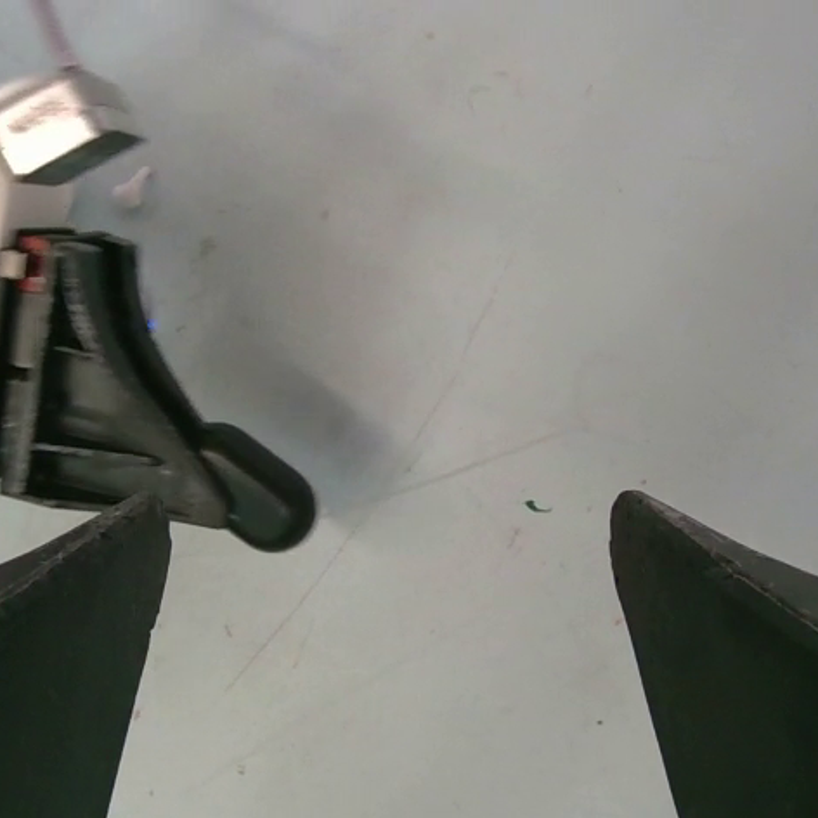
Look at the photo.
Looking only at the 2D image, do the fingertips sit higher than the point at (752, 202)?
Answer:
no
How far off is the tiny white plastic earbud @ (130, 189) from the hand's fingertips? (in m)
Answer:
0.366
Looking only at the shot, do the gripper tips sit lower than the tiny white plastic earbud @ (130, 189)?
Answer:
yes
